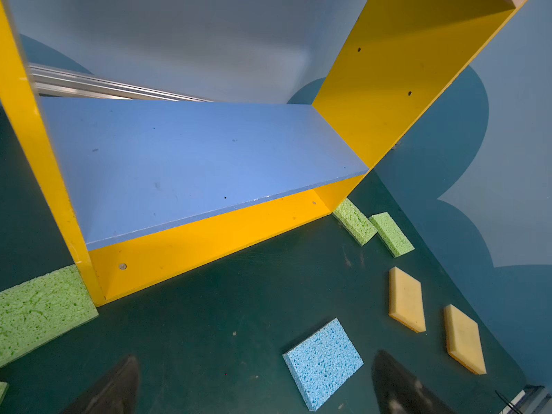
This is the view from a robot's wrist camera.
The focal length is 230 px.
<question>I'm wondering how far the spot at 163,311 is from the spot at 310,110. Use centimetres.</question>
<answer>The distance is about 46 cm.</answer>
<question>Out of the spot at 80,362 and the spot at 365,337, which is closer in?</question>
<answer>It's the spot at 80,362.</answer>
<question>Depth reading at the spot at 360,237, in centimetres?</question>
<answer>Approximately 56 cm.</answer>
<question>depth of the spot at 471,255
Use centimetres.</question>
<answer>Close to 65 cm.</answer>
<question>Which is closer to the camera if you compare the spot at 163,311 and the spot at 232,279?</question>
<answer>Pretty sure it's the spot at 163,311.</answer>
<question>Estimate the camera's range to the spot at 310,110. Use centimetres.</question>
<answer>53 cm or so.</answer>
<question>Estimate the distance that separates the spot at 80,362 and the spot at 360,237. Use centimetres.</question>
<answer>About 54 cm, straight-line.</answer>
